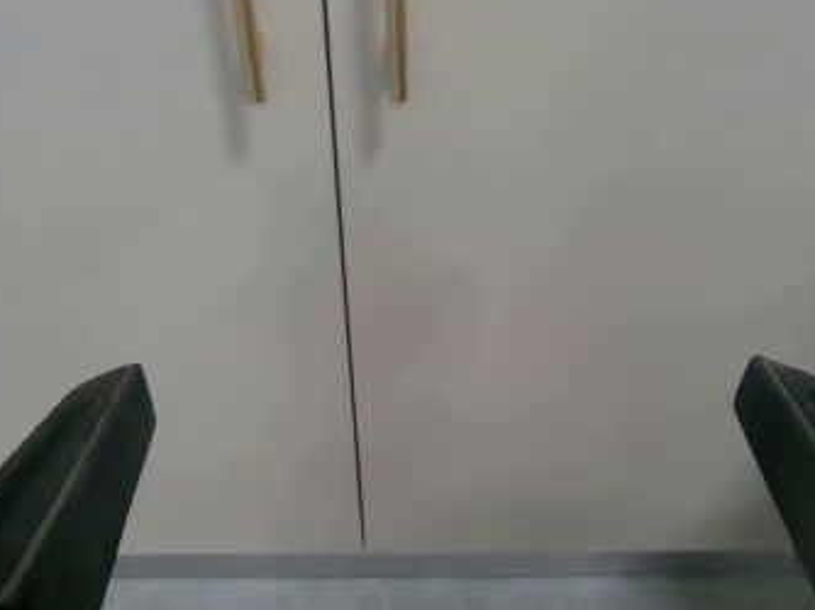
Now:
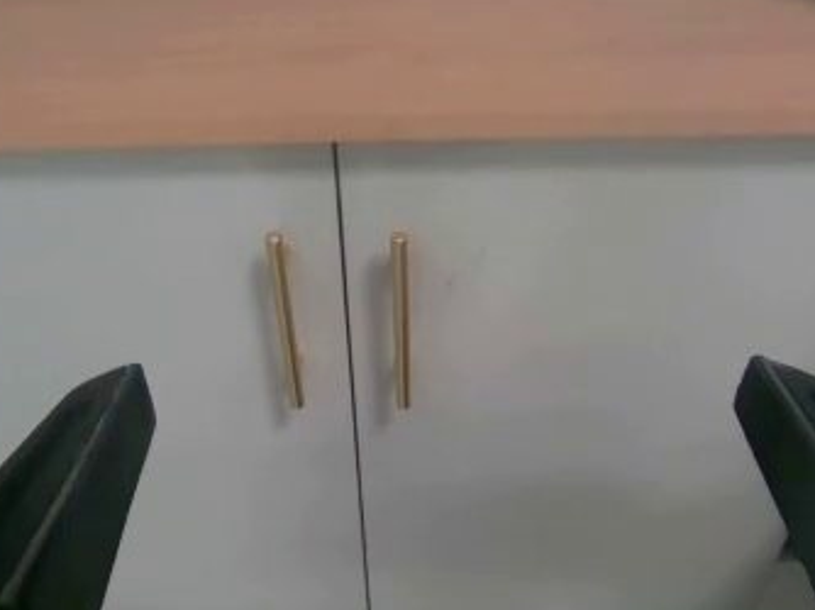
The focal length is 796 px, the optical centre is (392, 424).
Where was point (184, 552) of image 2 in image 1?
hidden
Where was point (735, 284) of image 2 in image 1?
out of view
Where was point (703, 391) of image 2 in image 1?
[789, 99]
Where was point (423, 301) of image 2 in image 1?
out of view
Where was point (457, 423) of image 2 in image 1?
[467, 151]
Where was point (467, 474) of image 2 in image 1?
[479, 238]
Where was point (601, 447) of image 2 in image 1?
[652, 195]
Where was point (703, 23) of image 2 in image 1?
out of view
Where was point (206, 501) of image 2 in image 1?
[148, 282]
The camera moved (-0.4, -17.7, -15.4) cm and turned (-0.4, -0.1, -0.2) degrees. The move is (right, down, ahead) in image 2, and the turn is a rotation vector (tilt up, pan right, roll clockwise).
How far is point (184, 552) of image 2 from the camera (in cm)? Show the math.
Same point in image 1: hidden, so can't triangulate
Depth by eye ≈ 77.5 cm
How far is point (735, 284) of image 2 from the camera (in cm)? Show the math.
Same point in image 1: out of view, so can't triangulate
Depth by eye ≈ 56.3 cm
